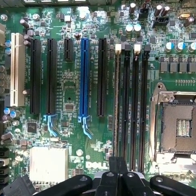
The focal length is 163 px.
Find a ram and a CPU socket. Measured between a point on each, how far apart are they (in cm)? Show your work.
Ram: pixel (117, 103), depth ≈ 19.1 cm
CPU socket: pixel (185, 123), depth ≈ 18.7 cm
Gap across the image ≈ 8.2 cm
Depth gap = 19.1 - 18.7 = 0.4 cm
Total distance = sqrt(gap across the image^2 + depth gap^2) = sqrt(8.2^2 + 0.4^2) = 8.2 cm
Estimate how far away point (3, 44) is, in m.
0.201
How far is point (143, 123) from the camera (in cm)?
18.9
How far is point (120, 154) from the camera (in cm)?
19.3
